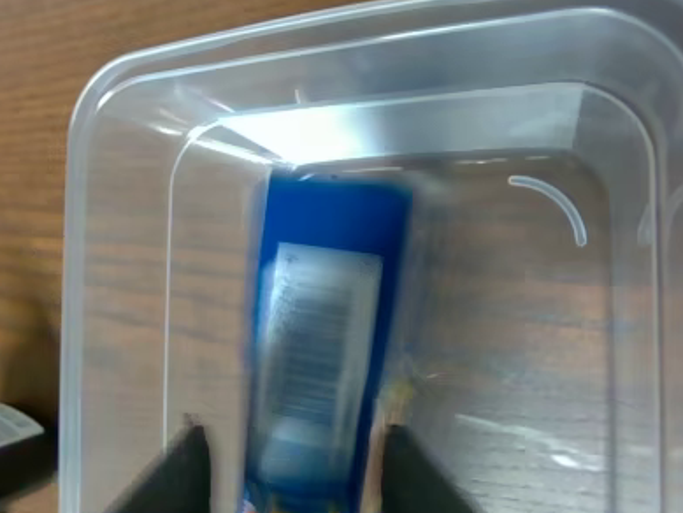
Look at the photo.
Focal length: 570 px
### The container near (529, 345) is how far from the camera? (in mm)
181 millimetres

### Please report the left/right offset of the container from the gripper. (in mm)
74 millimetres right

